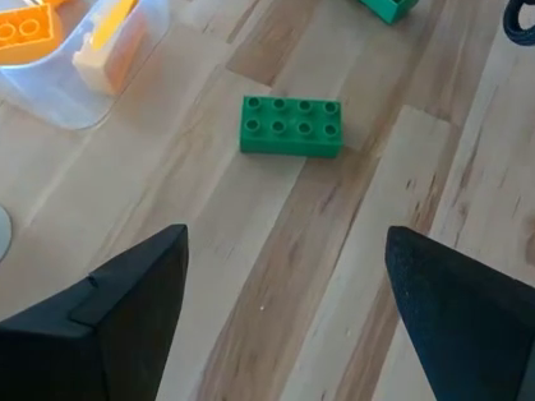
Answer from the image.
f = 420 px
[request] If someone looked at this image through the back of the sheet, on which side of the orange block at column 12, row 37 would they see the green block at column 289, row 127, right or left?
[reply] left
[request] Sweeping your gaze from the left side of the picture, which of the green block at column 289, row 127 or the orange block at column 12, row 37 would you notice earlier?
[reply] the orange block
